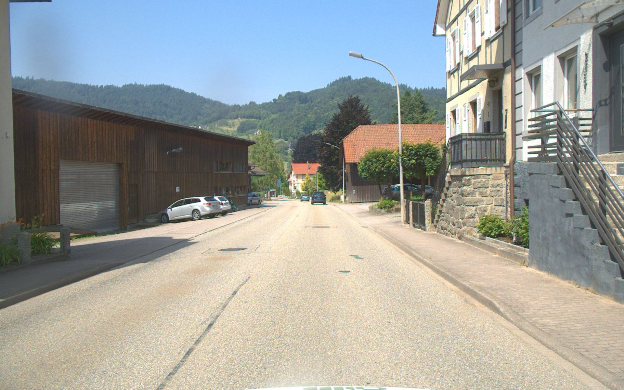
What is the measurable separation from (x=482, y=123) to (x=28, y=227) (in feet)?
43.3

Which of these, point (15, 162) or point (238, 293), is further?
point (15, 162)

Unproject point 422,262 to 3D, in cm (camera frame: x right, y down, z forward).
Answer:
(238, 153, 1185)

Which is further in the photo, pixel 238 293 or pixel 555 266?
pixel 555 266

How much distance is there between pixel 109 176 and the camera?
1339 inches

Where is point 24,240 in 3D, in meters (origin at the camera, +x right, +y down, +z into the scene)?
(-6.15, 0.97, 11.04)

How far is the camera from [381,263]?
1156 cm

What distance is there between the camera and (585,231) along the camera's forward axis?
25.3 feet

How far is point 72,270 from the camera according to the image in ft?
36.1

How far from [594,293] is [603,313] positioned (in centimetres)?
99

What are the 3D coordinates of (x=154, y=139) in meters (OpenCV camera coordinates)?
(-12.10, -3.70, 39.14)

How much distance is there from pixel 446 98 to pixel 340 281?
45.9 ft

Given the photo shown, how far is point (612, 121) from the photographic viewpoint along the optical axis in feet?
31.8

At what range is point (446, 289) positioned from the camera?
8476 mm

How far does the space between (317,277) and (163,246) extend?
8233 millimetres

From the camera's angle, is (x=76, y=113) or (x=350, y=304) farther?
(x=76, y=113)

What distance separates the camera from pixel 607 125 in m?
9.71

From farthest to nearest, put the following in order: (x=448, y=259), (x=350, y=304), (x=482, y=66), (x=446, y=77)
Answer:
(x=446, y=77), (x=482, y=66), (x=448, y=259), (x=350, y=304)

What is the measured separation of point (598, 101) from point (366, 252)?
249 inches

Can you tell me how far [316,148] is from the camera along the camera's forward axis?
7866 centimetres

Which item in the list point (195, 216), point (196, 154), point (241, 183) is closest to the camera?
point (195, 216)

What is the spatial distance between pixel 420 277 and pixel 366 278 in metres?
1.05

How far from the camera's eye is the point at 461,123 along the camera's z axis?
19139 millimetres
